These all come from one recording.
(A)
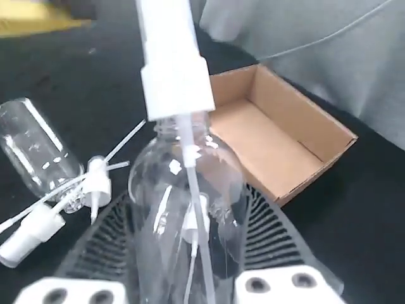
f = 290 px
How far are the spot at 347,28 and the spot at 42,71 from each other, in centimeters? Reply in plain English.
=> Around 37.4 cm.
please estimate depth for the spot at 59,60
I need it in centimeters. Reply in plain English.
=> It's roughly 36.0 cm from the lens.
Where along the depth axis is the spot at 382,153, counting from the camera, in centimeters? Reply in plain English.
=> About 38.7 cm from the camera.
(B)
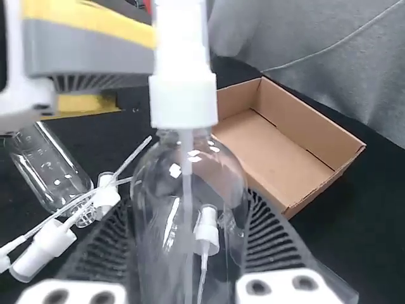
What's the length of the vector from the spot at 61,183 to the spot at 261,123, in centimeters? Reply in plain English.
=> My estimate is 24.4 cm.
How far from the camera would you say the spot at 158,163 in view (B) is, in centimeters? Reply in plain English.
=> 9.7 cm.
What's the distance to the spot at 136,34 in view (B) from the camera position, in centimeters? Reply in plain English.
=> It's about 9.1 cm away.
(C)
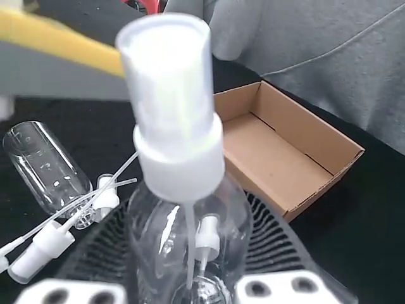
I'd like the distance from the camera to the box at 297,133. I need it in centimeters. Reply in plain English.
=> About 35.5 cm from the camera.
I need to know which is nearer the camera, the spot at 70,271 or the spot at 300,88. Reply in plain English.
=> Going with the spot at 70,271.
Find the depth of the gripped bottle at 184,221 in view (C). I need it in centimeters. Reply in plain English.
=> The depth is 9.5 cm.
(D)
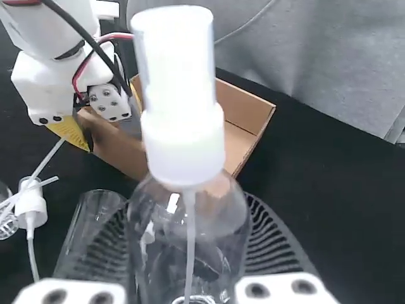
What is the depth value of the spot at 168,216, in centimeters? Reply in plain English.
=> Somewhere near 9.4 cm.
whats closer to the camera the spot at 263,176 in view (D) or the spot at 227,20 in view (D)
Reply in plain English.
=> The spot at 263,176 in view (D) is closer to the camera.
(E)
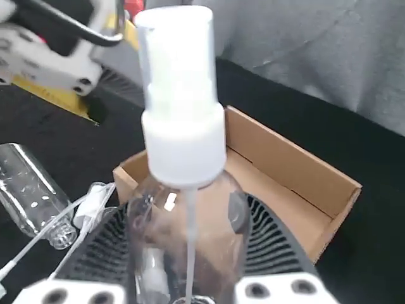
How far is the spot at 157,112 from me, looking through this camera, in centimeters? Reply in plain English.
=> Approximately 8.0 cm.
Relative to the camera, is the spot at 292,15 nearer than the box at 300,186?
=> no
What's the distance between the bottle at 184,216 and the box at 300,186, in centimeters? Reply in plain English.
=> Estimated: 21.9 cm.
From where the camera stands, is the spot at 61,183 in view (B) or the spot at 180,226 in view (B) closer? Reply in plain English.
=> The spot at 180,226 in view (B).
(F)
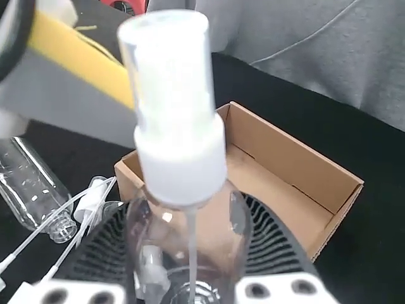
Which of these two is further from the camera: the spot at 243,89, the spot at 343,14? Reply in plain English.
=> The spot at 243,89 lies farther out.
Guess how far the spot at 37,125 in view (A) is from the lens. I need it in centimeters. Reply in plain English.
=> 25.4 cm or so.
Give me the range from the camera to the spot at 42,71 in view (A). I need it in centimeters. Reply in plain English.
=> Close to 33.6 cm.
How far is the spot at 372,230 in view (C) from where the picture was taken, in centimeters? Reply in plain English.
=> Somewhere near 28.0 cm.
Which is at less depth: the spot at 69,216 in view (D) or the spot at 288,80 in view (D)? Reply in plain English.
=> That's the spot at 69,216 in view (D).
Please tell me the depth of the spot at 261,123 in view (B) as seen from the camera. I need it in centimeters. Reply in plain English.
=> About 37.1 cm from the camera.
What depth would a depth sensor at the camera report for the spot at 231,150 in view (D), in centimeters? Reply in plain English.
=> Roughly 32.6 cm from the viewpoint.
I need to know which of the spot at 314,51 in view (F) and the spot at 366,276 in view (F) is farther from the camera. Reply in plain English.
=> The spot at 314,51 in view (F) is the more distant one.
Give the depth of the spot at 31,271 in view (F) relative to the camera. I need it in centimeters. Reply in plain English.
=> Roughly 21.4 cm.
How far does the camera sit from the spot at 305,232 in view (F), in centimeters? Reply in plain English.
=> Around 25.5 cm.
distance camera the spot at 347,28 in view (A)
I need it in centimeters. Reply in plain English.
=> Its depth is about 36.1 cm.
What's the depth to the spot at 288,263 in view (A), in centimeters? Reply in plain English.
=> 10.3 cm or so.
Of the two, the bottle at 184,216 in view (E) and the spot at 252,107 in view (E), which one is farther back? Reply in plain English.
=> The spot at 252,107 in view (E), by depth.
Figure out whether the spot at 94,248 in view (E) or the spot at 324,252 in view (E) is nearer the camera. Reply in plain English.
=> The spot at 94,248 in view (E) is closer to the camera.
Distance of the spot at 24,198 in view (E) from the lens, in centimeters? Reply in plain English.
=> Estimated at 23.8 cm.
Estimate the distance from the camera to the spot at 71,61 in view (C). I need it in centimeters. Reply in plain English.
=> Looks like 13.8 cm.
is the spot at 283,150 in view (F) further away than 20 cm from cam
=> yes
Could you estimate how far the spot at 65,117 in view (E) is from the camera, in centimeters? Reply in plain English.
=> Looks like 33.5 cm.
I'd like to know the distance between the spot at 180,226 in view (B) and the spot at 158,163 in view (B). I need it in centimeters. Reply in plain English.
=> I get 2.2 cm.
